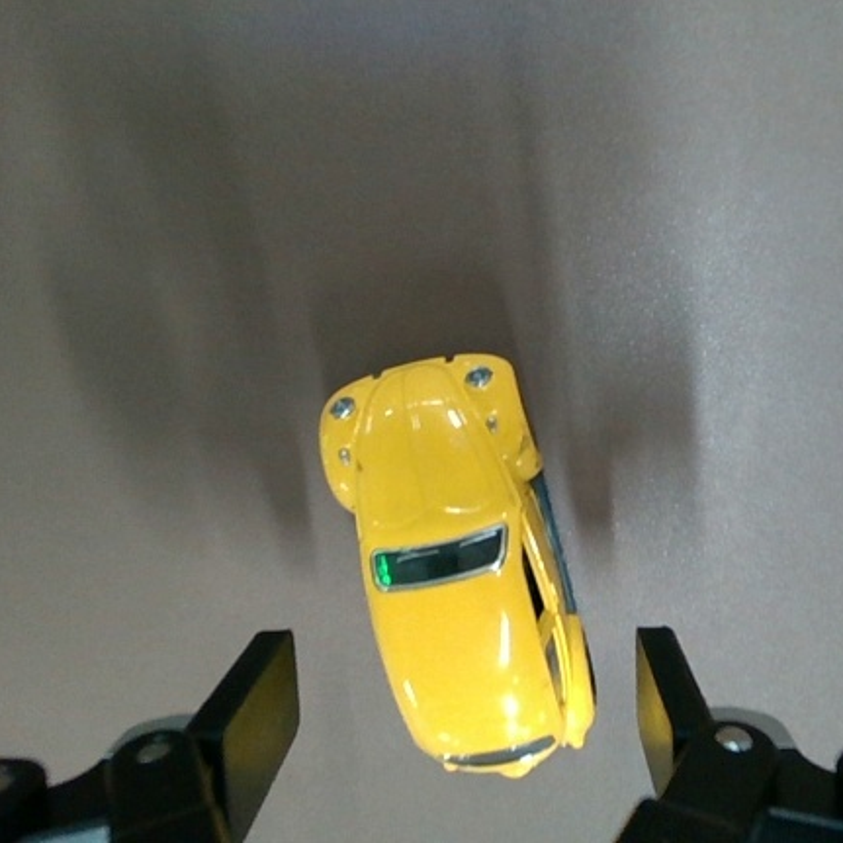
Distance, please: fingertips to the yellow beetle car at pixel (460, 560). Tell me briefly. 3.1 centimetres.
